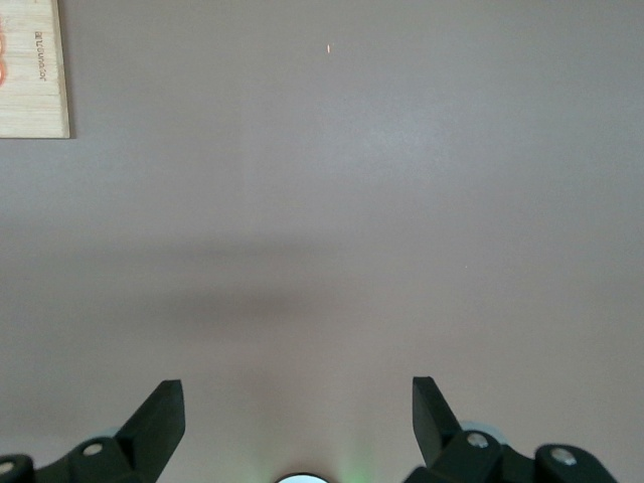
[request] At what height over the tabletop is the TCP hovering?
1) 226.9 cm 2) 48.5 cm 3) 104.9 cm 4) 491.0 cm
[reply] 2)
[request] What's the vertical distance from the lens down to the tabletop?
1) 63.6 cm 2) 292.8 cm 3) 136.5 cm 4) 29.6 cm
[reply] 1)
